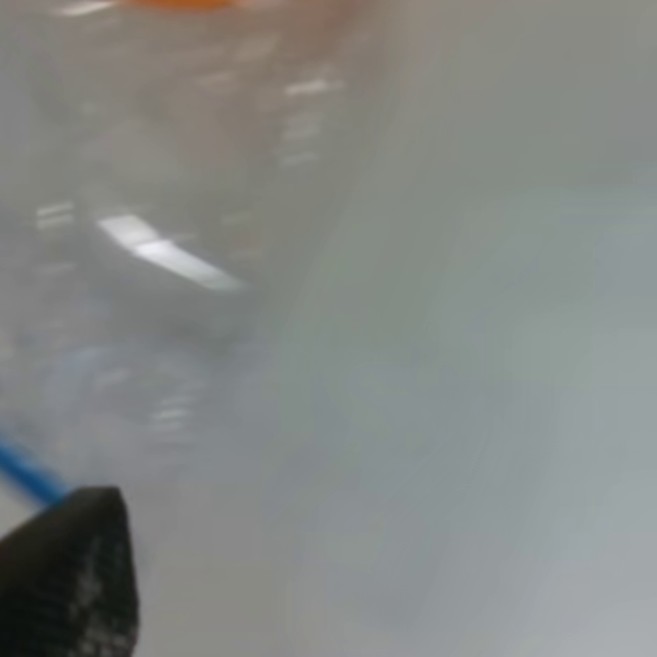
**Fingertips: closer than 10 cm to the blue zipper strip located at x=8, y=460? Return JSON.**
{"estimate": false}

